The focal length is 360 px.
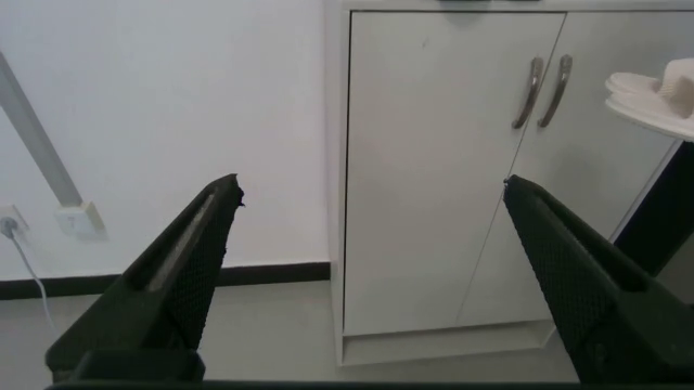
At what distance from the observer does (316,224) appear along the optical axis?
37.80 inches

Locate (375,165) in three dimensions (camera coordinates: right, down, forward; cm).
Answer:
(4.8, -4.8, 52.2)

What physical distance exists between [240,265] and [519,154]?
2.564 feet

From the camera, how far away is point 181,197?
856 mm

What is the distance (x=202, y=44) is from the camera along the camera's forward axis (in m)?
0.679

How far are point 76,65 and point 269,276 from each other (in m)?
0.676

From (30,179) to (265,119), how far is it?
1.788 ft

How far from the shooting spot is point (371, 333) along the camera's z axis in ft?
2.681

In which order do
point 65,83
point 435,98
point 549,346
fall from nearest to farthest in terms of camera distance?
point 435,98
point 65,83
point 549,346

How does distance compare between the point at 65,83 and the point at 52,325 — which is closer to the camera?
the point at 65,83

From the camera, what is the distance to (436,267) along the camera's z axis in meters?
0.694

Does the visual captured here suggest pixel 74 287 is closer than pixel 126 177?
No

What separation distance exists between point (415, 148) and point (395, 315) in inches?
16.86

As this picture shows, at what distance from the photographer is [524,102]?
1.622 feet

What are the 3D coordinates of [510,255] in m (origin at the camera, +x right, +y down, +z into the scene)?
(0.331, 0.114, 0.696)

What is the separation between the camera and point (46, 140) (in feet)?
2.420

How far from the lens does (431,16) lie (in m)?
0.409

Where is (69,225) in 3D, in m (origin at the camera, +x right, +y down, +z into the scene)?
(-0.651, 0.068, 0.838)

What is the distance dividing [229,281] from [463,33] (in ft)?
2.896

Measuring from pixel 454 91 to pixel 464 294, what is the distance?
0.476 metres

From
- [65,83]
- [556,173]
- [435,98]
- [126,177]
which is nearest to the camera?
[435,98]

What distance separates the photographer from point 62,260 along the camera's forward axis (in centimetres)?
92.7

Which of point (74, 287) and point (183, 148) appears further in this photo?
point (74, 287)
